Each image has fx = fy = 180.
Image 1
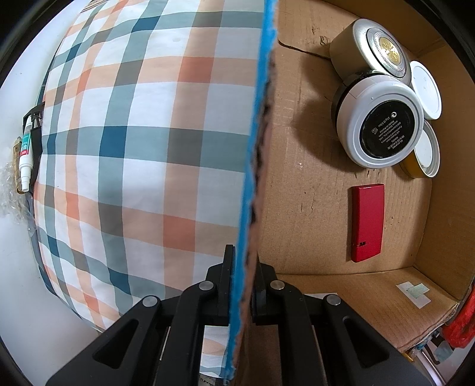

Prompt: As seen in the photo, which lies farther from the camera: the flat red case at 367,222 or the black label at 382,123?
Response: the flat red case

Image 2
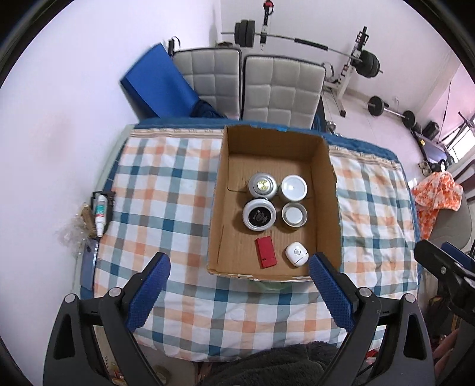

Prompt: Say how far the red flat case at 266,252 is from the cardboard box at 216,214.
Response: approximately 14.8 centimeters

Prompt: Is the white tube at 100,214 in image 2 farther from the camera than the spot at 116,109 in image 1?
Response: yes

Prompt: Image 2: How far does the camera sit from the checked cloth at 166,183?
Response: approximately 48.5 centimeters

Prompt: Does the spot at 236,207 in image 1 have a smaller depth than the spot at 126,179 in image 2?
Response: yes

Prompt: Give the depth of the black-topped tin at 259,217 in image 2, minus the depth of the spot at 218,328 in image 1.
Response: 25.3 centimeters

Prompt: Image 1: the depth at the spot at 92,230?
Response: approximately 15.2 centimeters

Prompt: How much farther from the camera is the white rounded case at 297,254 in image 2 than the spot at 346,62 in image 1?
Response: 29.7 centimeters

